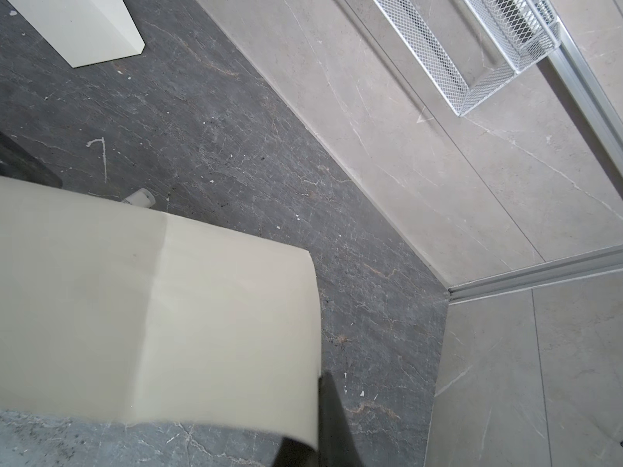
Which object, the spot at (375, 322) or the spot at (348, 377), has more distance to the camera?

the spot at (375, 322)

Distance of the spot at (129, 169) relative to the spot at (238, 88)? No need to be exact.

11 inches

Range to the spot at (129, 169)? No need to be exact.

15 inches

the camera and the spot at (343, 323) more than 46 inches apart?

no

